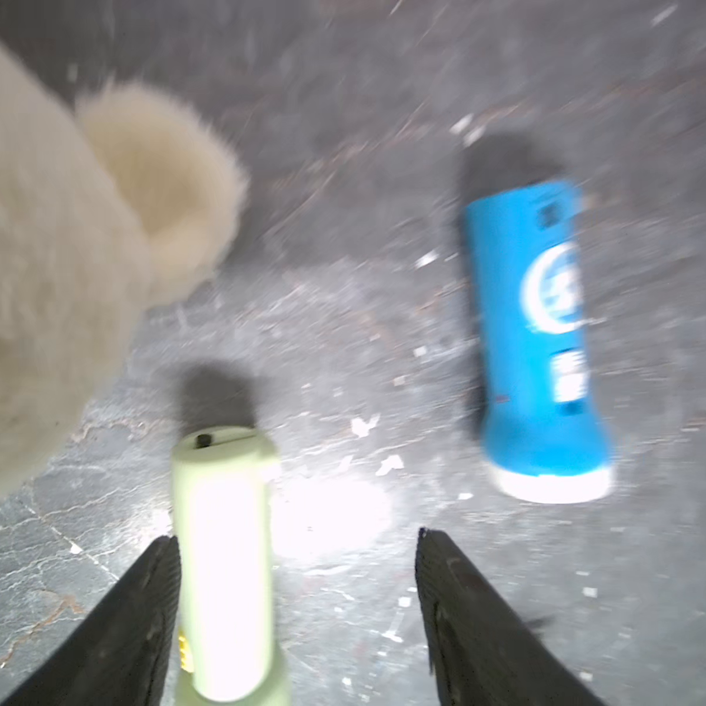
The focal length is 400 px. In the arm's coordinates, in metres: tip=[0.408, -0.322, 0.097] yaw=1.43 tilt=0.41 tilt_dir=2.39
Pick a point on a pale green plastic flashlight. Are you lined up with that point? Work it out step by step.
Pale green plastic flashlight: pixel (224, 462)
Going straight down, the gripper lands at: (265, 462)
Gap right in the picture ≈ -0.015 m
Gap up in the picture ≈ 0.004 m
Picture right, in the arm's axes = (cos(yaw), sin(yaw)) = (cos(1.43), sin(1.43)) = (0.140, 0.990)
Picture up, in the arm's axes = (-sin(yaw), cos(yaw)) = (-0.990, 0.140)
Move = gap right × picture right + gap up × picture up = -0.015 × (0.140, 0.990) + 0.004 × (-0.990, 0.140) = (-0.006, -0.014) m
Target = tip + move = (0.408, -0.322) + (-0.006, -0.014) = (0.402, -0.336) m
Distance to move = √((-0.006)² + (-0.014)²) = 0.015 m
Lined up (within 0.02 m)? 0.015 < 0.02, so yes
